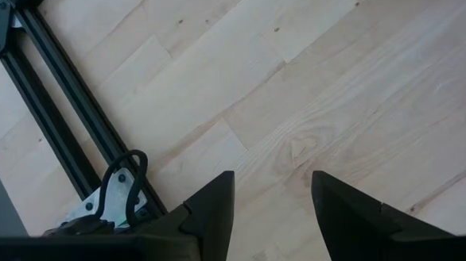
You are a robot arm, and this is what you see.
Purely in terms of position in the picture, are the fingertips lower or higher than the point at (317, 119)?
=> lower
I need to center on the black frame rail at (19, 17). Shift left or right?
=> left
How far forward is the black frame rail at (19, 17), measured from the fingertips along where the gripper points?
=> 27.6 cm
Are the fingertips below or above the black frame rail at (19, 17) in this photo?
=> below
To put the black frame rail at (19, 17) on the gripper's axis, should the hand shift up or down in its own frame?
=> up
